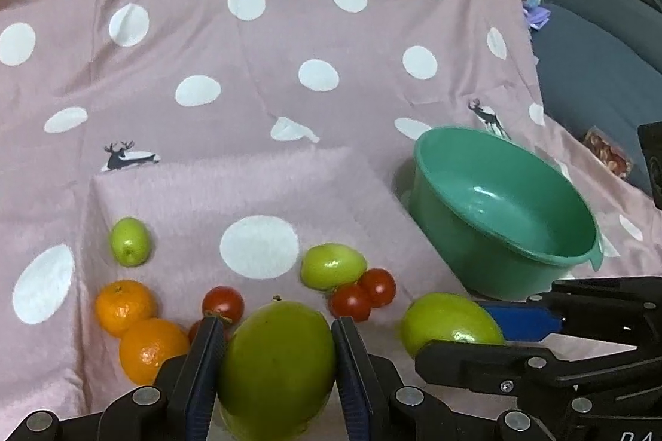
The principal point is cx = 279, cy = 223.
Give the position of the large green mango in the camera frame (x right, y down, z forward), in cm. Answer: (-0.1, 4.0, 9.1)
